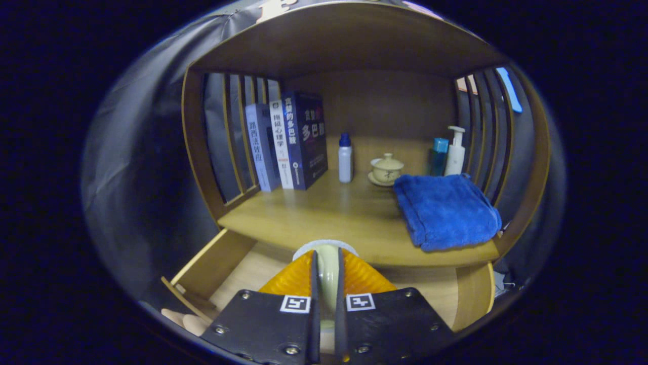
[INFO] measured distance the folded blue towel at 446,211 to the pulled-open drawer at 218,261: 41.9cm
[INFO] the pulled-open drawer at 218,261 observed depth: 25.1cm
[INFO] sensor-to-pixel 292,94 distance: 29.6cm
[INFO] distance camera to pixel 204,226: 52.7cm
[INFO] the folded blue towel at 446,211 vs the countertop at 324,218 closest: the folded blue towel
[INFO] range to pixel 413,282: 24.6cm
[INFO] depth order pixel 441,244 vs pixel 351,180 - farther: pixel 351,180
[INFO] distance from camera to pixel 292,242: 23.8cm
